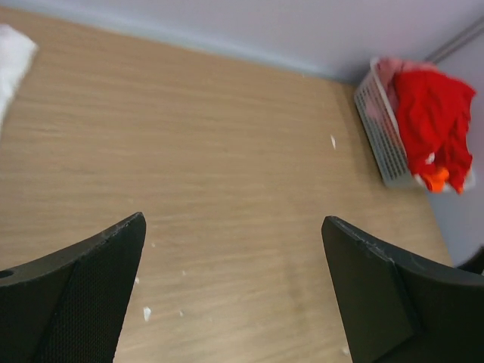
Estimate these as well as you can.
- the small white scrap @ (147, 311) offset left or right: 12.2 cm left.
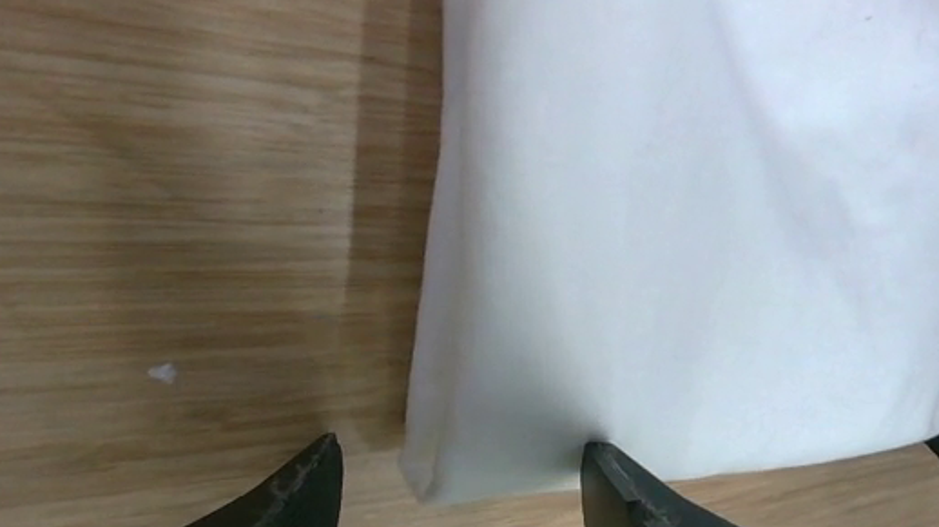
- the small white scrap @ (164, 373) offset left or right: 5.5 cm left.
